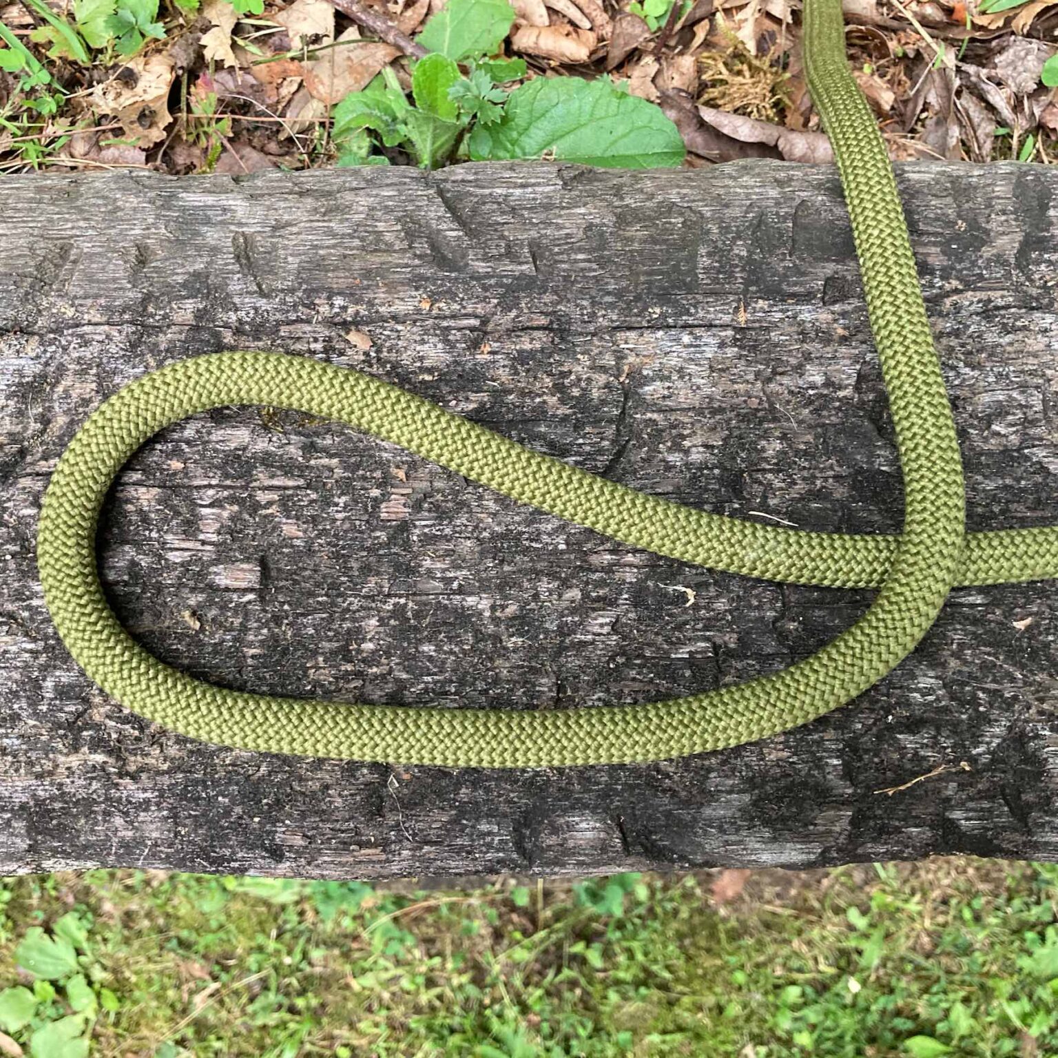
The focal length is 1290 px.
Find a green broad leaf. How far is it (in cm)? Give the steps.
Pixel: (580, 128)
Edge pixels: (476, 126), (679, 134)
Size in the image = √((679 - 476)² + (134 - 126)²) = 203 px
Real size ≈ 4.8 cm
Distance from the camera = focal length × real size / size in the image = 1290 × 4.8 / 203 = 30.5 cm
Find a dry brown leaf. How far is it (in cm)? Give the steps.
Pixel: (770, 136)
Edge pixels: (698, 113), (833, 156)
Size in the image = √((833 - 698)² + (156 - 113)²) = 142 px
Real size ≈ 3.5 cm
Distance from the camera = focal length × real size / size in the image = 1290 × 3.5 / 142 = 31.8 cm
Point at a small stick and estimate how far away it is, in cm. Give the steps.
Pixel: (927, 775)
Edge pixels: (875, 793), (966, 763)
Size in the image = √((966 - 875)² + (793 - 763)²) = 96 px
Real size ≈ 1.9 cm
Distance from the camera = focal length × real size / size in the image = 1290 × 1.9 / 96 = 25.5 cm
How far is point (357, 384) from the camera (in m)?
0.25
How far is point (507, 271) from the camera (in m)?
0.26
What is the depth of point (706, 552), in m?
0.25
